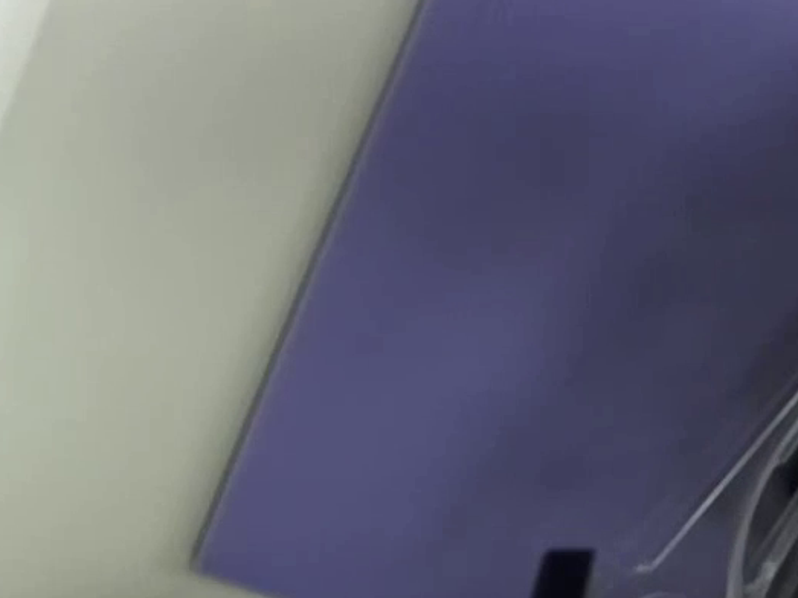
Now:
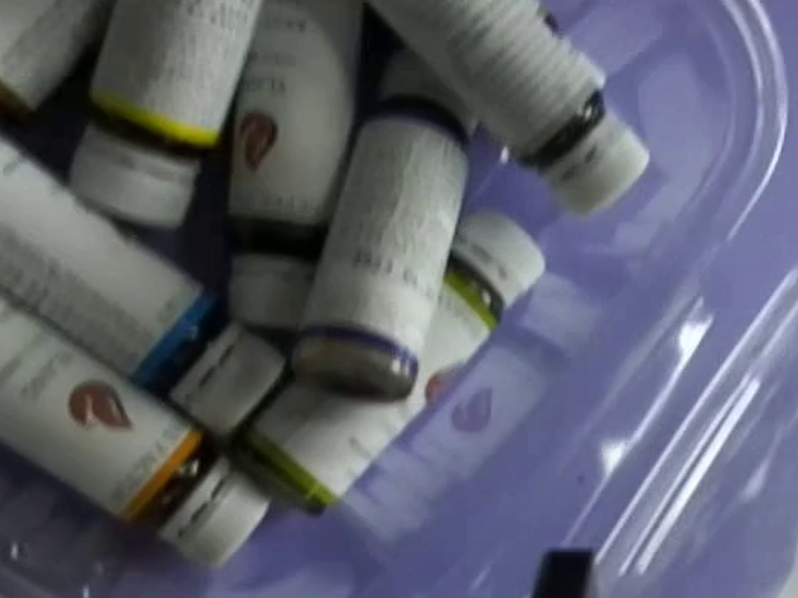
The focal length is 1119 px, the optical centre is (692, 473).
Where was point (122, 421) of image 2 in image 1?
out of view
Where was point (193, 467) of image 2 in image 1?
out of view
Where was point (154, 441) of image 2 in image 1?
out of view
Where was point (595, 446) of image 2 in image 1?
out of view
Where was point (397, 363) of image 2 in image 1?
out of view
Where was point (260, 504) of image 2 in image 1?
out of view
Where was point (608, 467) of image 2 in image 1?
out of view
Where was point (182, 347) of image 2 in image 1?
out of view
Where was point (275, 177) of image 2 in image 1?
out of view
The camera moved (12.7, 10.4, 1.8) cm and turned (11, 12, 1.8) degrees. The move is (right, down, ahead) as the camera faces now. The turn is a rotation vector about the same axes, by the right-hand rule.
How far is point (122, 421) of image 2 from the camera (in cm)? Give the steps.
Same point in image 1: out of view, so can't triangulate
Depth by eye ≈ 22.1 cm
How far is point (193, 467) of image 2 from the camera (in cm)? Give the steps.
Same point in image 1: out of view, so can't triangulate
Depth by eye ≈ 22.9 cm
